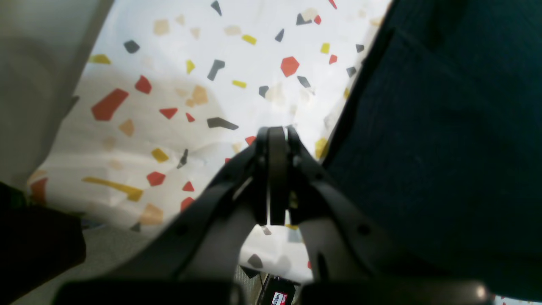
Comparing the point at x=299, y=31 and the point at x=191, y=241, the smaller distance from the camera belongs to the point at x=191, y=241.
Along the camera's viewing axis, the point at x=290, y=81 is 16 cm out.
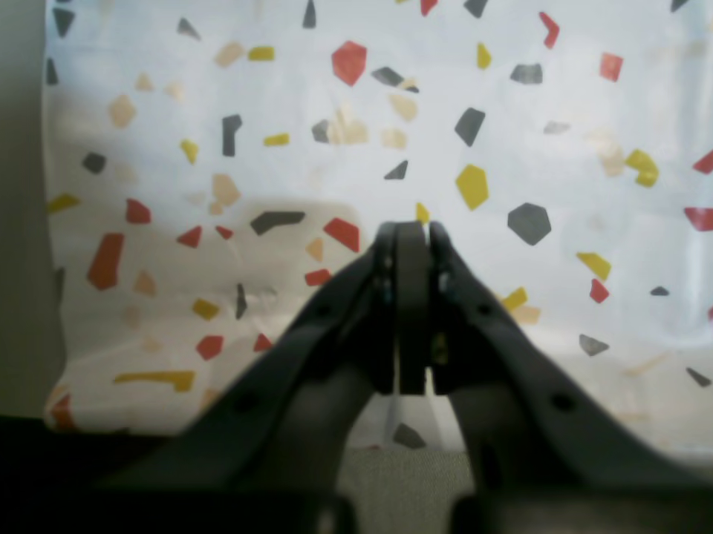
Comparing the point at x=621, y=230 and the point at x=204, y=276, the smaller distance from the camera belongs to the point at x=621, y=230.
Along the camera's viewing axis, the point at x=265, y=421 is 6 cm out.
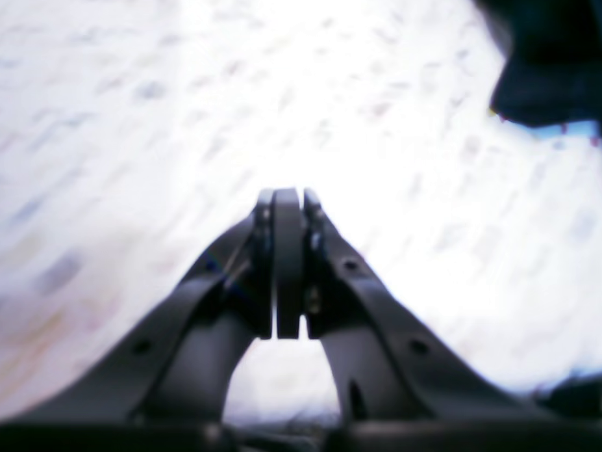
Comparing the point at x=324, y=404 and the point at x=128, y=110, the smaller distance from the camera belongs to the point at x=324, y=404.
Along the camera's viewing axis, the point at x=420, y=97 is 25 cm out.
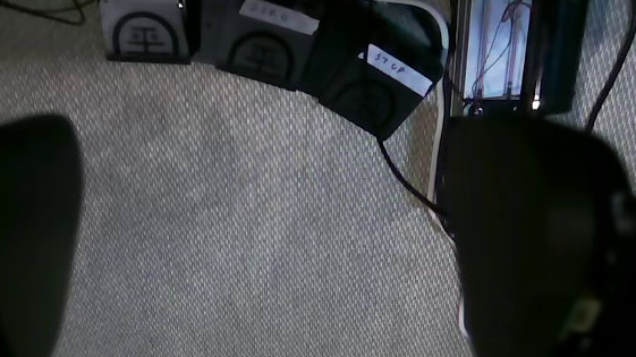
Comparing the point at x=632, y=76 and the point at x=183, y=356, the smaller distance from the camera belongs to the point at x=632, y=76.
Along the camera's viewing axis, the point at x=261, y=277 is 77 cm out.
